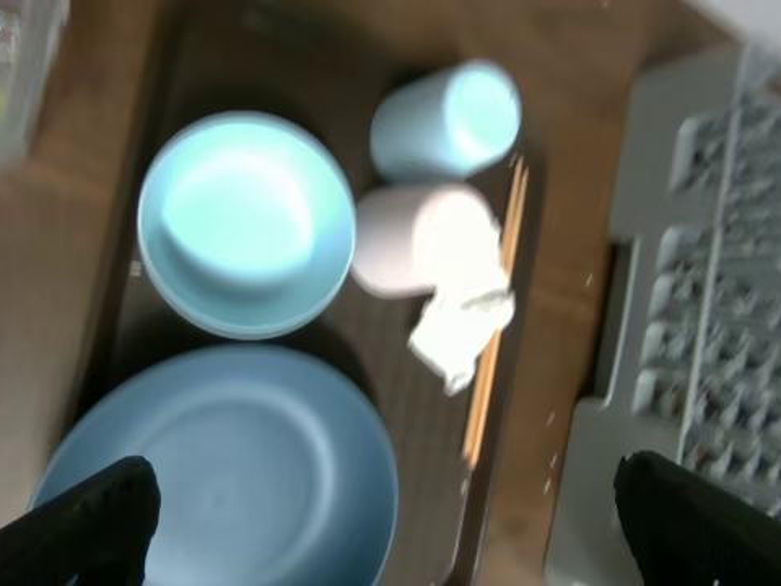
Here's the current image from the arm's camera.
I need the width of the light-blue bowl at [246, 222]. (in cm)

11.8 centimetres

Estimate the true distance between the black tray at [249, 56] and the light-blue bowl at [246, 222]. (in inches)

4.2 inches

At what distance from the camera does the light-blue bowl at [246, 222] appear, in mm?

335 millimetres

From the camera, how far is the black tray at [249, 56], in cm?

33.5 centimetres

